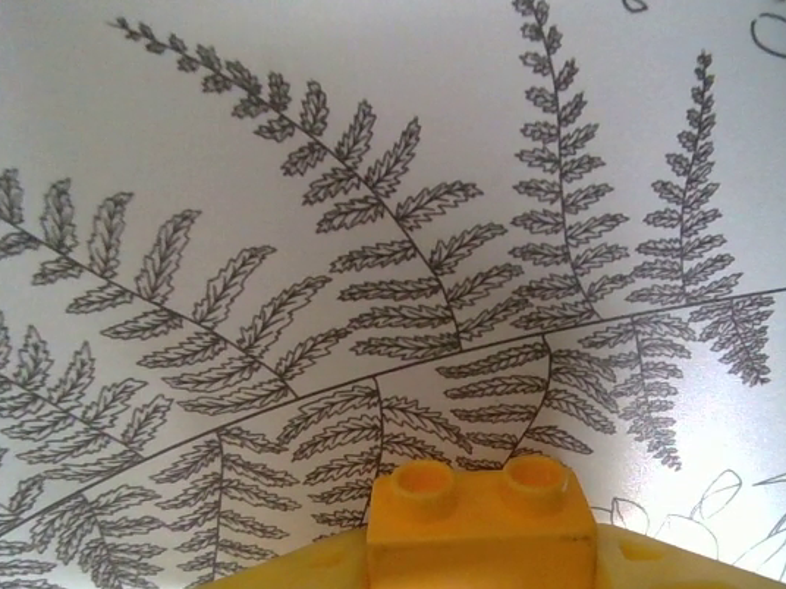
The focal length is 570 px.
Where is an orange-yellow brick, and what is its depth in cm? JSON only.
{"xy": [483, 556], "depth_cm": 7.7}
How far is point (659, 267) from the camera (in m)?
0.081
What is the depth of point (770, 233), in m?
0.081
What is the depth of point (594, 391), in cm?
8.7
